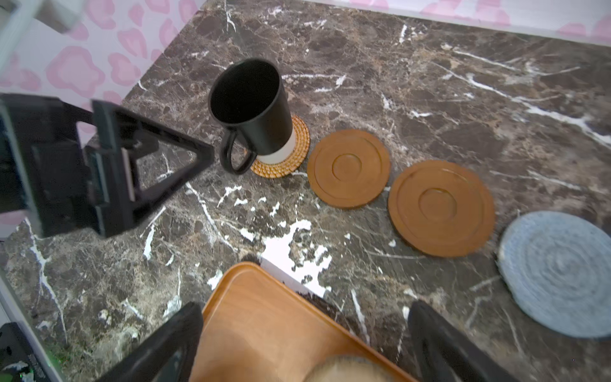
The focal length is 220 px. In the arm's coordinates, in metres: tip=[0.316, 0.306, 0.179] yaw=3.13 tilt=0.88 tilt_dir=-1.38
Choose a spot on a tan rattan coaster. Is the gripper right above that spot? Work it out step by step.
Tan rattan coaster: at (294, 157)
Going straight down, the gripper lands at: (334, 295)
Gap right in the picture ≈ -0.048 m
Gap up in the picture ≈ 0.173 m
Picture right, in the arm's axes = (cos(yaw), sin(yaw)) = (cos(3.13), sin(3.13)) = (-1.000, 0.012)
Picture up, in the arm's axes = (-sin(yaw), cos(yaw)) = (-0.012, -1.000)
Move = gap right × picture right + gap up × picture up = -0.048 × (-1.000, 0.012) + 0.173 × (-0.012, -1.000) = (0.046, -0.174) m
Target = tip + move = (0.316, 0.306) + (0.046, -0.174) = (0.362, 0.132) m
Length of the move = √(0.046² + (-0.174)²) = 0.180 m
Lined up (within 0.02 m)? 0.180 ≥ 0.02, so no
